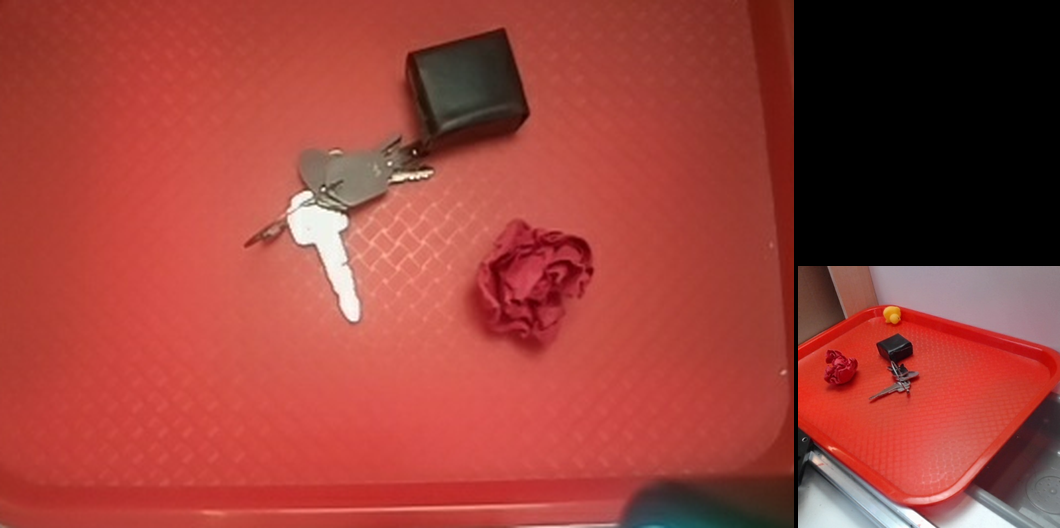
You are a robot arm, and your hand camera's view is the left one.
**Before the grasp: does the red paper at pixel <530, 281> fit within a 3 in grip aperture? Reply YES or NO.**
YES

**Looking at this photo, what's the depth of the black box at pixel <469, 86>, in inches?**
11.4 in or so.

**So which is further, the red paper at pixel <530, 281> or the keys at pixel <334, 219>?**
The keys is further away.

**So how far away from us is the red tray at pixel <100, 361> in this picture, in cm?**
Estimated at 29.5 cm.

